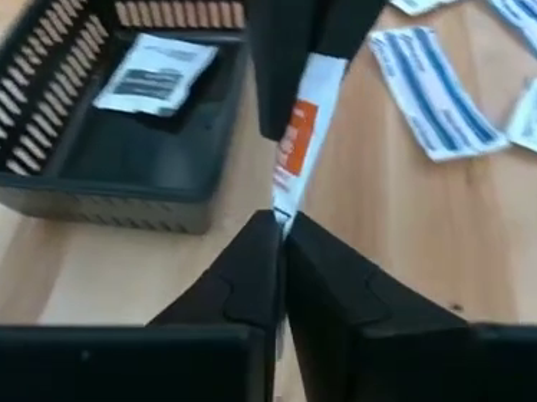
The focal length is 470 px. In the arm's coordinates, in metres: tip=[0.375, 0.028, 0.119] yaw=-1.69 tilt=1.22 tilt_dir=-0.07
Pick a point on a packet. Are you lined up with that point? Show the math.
Packet: pixel (282, 203)
Where the gripper would land, going straight down: (281, 234)
Gap right in the picture ≈ 0.001 m
Gap up in the picture ≈ 0.001 m
Picture right, in the arm's axes = (cos(yaw), sin(yaw)) = (cos(-1.69), sin(-1.69)) = (-0.119, -0.993)
Picture up, in the arm's axes = (-sin(yaw), cos(yaw)) = (0.993, -0.119)
Move = gap right × picture right + gap up × picture up = 0.001 × (-0.119, -0.993) + 0.001 × (0.993, -0.119) = (0.001, -0.001) m
New position = tip + move = (0.375, 0.028) + (0.001, -0.001) = (0.376, 0.027) m
Length of the move = √(0.001² + (-0.001)²) = 0.001 m
Lined up (within 0.02 m)? 0.001 < 0.02, so yes
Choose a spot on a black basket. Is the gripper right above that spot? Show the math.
Black basket: pixel (86, 106)
Where the gripper would land, going straight down: (281, 234)
Gap right in the picture ≈ -0.100 m
Gap up in the picture ≈ 0.135 m
Picture right, in the arm's axes = (cos(yaw), sin(yaw)) = (cos(-1.69), sin(-1.69)) = (-0.119, -0.993)
Picture up, in the arm's axes = (-sin(yaw), cos(yaw)) = (0.993, -0.119)
Move = gap right × picture right + gap up × picture up = -0.100 × (-0.119, -0.993) + 0.135 × (0.993, -0.119) = (0.146, 0.083) m
New position = tip + move = (0.375, 0.028) + (0.146, 0.083) = (0.521, 0.111) m
Length of the move = √(0.146² + 0.083²) = 0.168 m
Lined up (within 0.02 m)? 0.168 ≥ 0.02, so no
